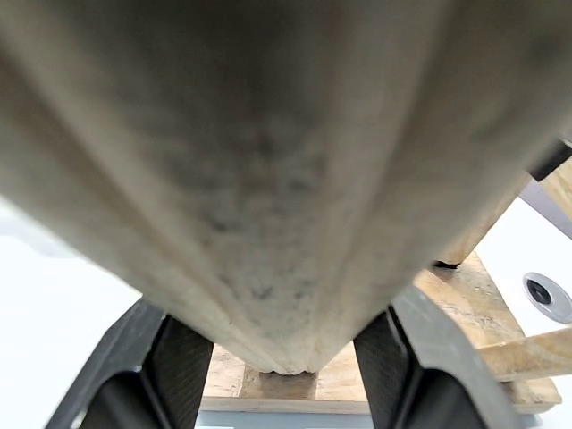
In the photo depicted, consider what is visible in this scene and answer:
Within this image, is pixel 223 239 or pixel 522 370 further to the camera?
pixel 522 370

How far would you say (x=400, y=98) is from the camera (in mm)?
32

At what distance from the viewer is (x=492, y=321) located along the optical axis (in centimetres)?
18.6

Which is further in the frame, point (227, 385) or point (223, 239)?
point (227, 385)

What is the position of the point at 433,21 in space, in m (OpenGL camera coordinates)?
(0.016, 0.022, -0.028)

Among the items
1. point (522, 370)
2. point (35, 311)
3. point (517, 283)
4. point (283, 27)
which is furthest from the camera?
point (517, 283)

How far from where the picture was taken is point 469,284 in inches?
8.13

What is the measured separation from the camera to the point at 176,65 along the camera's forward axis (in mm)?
29

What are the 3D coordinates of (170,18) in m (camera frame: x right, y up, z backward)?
(-0.011, 0.022, -0.027)

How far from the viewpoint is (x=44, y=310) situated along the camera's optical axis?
0.173m

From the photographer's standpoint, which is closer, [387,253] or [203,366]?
[387,253]

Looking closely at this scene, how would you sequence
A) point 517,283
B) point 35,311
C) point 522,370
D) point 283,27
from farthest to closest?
point 517,283 → point 35,311 → point 522,370 → point 283,27

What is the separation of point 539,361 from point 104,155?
6.62 inches

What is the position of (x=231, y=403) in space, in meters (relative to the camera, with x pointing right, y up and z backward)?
(-0.024, -0.079, -0.125)

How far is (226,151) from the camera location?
0.114 feet

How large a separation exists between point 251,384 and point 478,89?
13.4cm

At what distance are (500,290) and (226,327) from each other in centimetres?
27.0

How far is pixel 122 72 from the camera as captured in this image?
1.18 inches

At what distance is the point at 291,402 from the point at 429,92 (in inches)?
5.25

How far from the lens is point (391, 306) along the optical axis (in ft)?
0.213

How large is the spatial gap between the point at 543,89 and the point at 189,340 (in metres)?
0.080

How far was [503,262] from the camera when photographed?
0.856 ft
